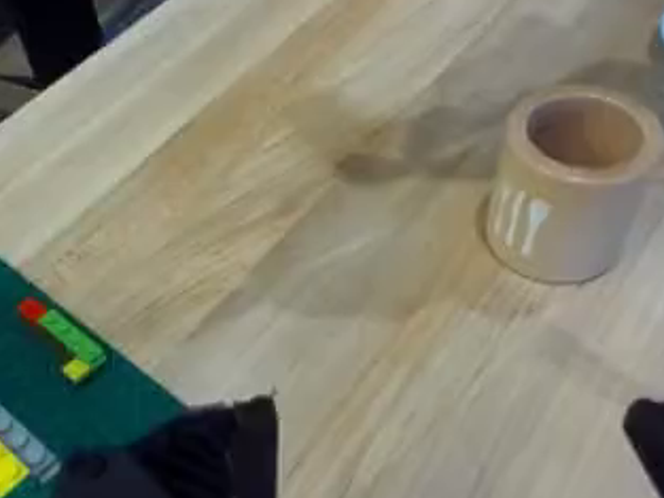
object width the container - 2.2 inches
estimated depth of the container - 11.1 inches
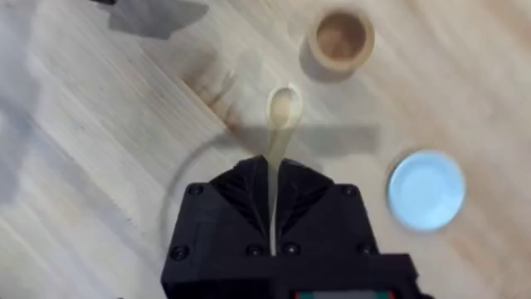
object width the blue plate - 3.3 inches
estimated depth of the blue plate - 12.7 inches
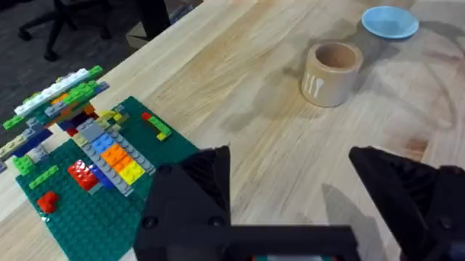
estimated depth of the container - 11.1 inches
